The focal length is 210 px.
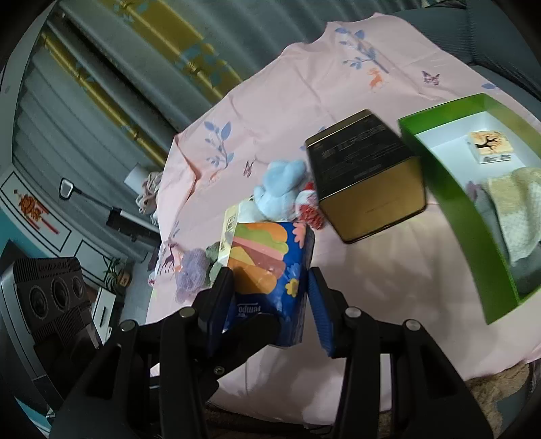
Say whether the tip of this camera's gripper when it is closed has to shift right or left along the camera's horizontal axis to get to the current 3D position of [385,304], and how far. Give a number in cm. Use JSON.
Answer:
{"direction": "right", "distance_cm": 11.6}

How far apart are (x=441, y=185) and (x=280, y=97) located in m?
0.54

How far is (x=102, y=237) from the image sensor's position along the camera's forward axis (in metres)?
1.73

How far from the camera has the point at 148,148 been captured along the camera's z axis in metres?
1.09

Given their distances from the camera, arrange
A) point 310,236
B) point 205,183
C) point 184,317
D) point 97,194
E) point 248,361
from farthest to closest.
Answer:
point 97,194
point 205,183
point 248,361
point 310,236
point 184,317

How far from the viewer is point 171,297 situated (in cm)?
42.9

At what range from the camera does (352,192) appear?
7.63 inches

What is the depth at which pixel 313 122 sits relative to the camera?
1.664 ft

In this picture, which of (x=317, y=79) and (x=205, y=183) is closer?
(x=317, y=79)

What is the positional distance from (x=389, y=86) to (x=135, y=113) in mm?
1231

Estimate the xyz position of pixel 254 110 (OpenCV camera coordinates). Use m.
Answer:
(-0.053, -0.350, 0.591)

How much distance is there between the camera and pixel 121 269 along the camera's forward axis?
1.89 m

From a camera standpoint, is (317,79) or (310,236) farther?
(317,79)

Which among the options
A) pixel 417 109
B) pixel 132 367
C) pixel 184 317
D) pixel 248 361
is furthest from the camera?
pixel 417 109

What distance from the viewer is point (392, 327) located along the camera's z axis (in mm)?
70

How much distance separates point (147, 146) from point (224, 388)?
1.32 meters

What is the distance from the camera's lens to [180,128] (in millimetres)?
1063

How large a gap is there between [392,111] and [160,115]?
1.23 m

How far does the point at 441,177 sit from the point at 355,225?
11.6cm

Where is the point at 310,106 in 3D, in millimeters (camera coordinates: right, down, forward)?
(112, -333, 534)

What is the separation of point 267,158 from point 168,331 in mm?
514

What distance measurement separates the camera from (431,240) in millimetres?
180

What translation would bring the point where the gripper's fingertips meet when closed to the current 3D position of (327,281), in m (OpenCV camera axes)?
(0.067, 0.037, 0.112)

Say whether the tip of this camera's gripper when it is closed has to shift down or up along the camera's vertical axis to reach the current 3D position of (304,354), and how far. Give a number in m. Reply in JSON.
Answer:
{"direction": "down", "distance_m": 0.113}

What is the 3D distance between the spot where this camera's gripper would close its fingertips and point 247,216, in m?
0.21

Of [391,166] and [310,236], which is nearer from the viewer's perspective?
[310,236]

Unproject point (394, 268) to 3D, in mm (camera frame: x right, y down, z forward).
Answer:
(135, 52, 195)
